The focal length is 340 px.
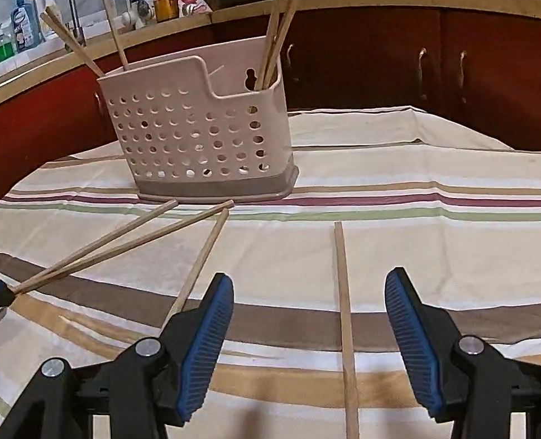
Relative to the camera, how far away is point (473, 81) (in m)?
0.500

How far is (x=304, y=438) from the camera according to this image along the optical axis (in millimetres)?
147

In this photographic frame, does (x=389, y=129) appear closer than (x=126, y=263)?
No

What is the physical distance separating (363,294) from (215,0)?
1201 mm

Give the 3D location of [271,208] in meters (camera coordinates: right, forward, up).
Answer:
(0.000, 0.314, 0.010)

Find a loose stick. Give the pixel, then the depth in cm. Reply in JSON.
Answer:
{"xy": [201, 259], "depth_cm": 27.3}

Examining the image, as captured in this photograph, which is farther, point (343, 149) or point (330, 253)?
point (343, 149)

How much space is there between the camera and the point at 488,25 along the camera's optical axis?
42.0 centimetres

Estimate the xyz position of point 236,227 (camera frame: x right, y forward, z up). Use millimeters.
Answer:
(-30, 301, -7)

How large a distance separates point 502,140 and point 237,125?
1.681 ft

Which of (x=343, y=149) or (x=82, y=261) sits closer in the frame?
(x=82, y=261)

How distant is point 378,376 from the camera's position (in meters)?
0.166

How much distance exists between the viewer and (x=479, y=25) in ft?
1.416

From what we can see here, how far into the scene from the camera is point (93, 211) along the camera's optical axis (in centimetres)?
37.8

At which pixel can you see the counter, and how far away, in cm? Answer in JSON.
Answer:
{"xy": [530, 254], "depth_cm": 20.0}

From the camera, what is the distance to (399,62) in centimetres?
58.4

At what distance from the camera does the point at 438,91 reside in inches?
22.10

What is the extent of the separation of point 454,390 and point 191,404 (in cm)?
5.8

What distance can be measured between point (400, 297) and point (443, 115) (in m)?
0.611

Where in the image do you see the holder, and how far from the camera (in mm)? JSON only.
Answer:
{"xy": [195, 131], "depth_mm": 302}
